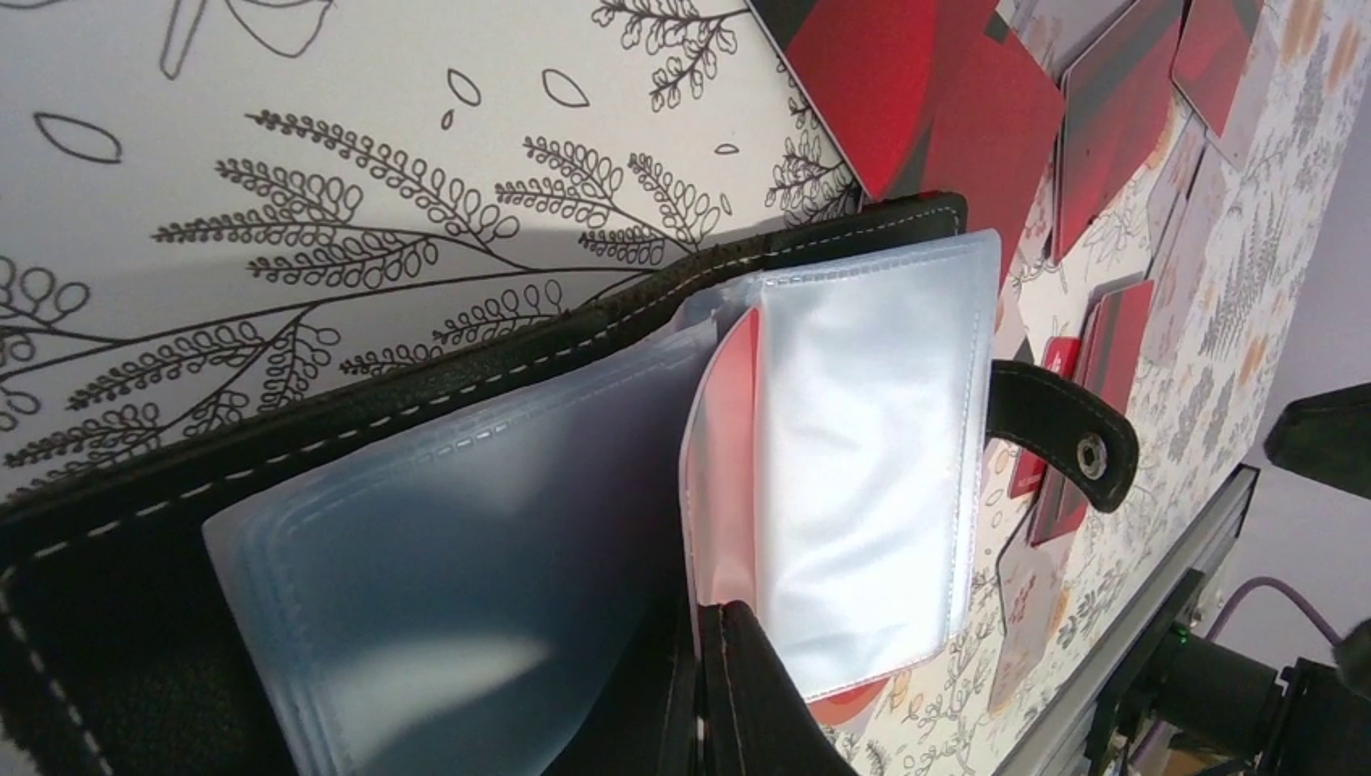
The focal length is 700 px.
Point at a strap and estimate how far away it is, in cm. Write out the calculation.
Location: (1045, 416)
Edges: (1041, 458), (1086, 390)
Size in pixels = √((1086 − 1041)² + (458 − 390)²) = 82 px
Real size ≈ 1.8 cm
Depth = focal length × real size ÷ size in pixels = 700 × 1.8 ÷ 82 = 15.4 cm
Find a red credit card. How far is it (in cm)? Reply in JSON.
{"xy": [1064, 346], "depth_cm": 22.7}
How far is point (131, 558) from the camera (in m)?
0.061
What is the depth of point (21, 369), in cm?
5.8
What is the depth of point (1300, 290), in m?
0.568
